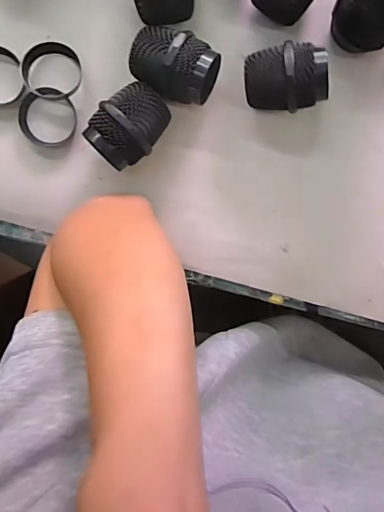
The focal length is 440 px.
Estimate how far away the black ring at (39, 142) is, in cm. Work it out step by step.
Edges: (47, 87), (47, 147)
Real span ≈ 4.6 cm
Apparent span = 147 - 87 = 60 px
Distance from the camera = focal length × real span / apparent span = 440 × 4.6 / 60 = 33.7 cm
